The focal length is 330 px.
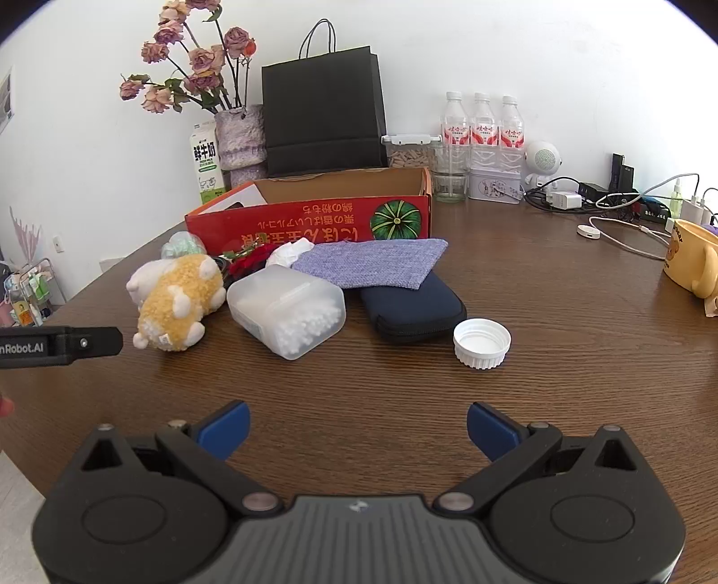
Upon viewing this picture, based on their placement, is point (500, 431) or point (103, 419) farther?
point (103, 419)

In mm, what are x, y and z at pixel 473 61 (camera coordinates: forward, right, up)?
(538, 252, 584)

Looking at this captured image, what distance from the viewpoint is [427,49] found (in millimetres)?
545

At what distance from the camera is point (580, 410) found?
0.18 metres

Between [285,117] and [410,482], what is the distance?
2.355ft

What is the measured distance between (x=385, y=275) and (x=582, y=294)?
0.691 feet

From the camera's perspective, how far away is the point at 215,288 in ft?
0.96

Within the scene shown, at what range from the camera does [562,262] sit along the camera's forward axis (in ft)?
1.16

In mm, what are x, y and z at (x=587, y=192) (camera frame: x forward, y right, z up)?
(589, 519, 301)

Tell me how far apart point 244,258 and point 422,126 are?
0.56 metres

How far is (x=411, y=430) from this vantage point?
0.18m

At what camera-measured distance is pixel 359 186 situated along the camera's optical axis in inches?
22.12

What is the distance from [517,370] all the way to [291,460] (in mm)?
160

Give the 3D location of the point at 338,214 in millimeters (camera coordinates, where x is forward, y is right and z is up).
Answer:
(375, -25, 128)

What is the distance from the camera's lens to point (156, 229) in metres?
0.97

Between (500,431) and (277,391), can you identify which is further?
(277,391)

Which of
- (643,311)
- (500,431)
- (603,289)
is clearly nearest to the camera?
(500,431)

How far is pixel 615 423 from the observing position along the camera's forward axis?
16.1 cm

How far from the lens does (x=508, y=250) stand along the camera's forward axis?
1.263 feet

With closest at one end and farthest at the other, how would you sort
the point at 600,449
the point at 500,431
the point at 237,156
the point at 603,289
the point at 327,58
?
the point at 600,449
the point at 500,431
the point at 603,289
the point at 327,58
the point at 237,156

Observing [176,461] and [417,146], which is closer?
[176,461]

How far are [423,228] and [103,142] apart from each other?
122.0cm

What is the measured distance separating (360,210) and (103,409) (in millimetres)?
332
